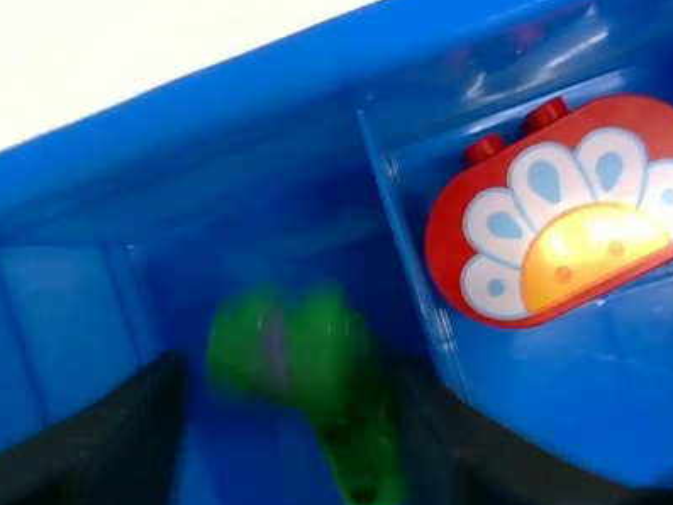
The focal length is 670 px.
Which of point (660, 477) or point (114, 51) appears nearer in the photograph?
point (660, 477)

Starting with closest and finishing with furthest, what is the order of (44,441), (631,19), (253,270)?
(44,441) → (631,19) → (253,270)

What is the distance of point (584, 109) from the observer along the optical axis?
145mm

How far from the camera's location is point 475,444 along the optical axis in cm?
9.0

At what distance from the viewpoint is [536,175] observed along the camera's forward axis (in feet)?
0.48

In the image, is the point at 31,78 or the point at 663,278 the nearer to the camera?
the point at 663,278

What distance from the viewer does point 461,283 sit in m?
0.15

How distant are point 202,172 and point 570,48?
77 mm

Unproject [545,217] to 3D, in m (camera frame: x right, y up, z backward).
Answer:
(0.045, 0.007, -0.145)

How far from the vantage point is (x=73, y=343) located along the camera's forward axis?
15.2 cm

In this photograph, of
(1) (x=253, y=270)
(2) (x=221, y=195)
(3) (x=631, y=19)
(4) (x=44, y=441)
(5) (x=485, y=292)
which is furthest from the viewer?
(1) (x=253, y=270)

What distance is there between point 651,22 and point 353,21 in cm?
6.5

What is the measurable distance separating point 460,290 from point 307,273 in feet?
0.17

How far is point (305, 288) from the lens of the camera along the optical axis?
187 millimetres

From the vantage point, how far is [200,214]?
0.18 m

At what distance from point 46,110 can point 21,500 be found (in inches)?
6.19

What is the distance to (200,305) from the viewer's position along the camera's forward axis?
19.2 centimetres

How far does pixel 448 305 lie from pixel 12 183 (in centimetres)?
11.1

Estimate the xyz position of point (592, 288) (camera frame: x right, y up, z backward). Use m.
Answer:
(0.055, -0.008, -0.145)

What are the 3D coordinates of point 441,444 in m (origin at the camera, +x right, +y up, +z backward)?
(0.017, -0.032, -0.108)

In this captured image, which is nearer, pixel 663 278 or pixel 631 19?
pixel 631 19

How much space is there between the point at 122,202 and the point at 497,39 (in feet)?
0.27

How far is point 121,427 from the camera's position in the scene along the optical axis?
0.366 ft
